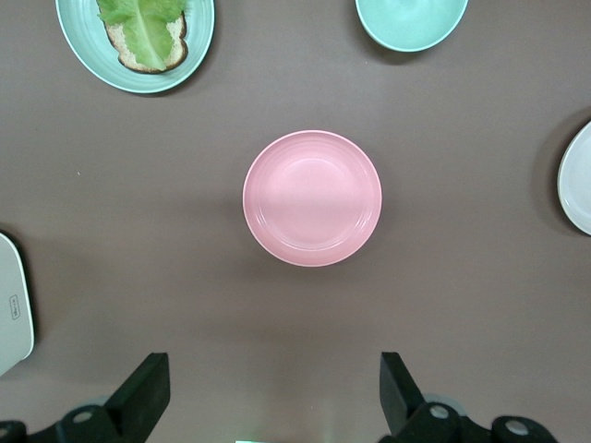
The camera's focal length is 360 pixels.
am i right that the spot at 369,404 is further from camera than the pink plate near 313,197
Yes.
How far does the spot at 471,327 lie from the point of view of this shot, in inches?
23.1 inches.
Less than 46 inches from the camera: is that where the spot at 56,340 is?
Yes.
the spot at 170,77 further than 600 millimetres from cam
No.
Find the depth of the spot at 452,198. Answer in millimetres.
531 millimetres.
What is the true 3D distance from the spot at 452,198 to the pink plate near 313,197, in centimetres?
20.8 centimetres.
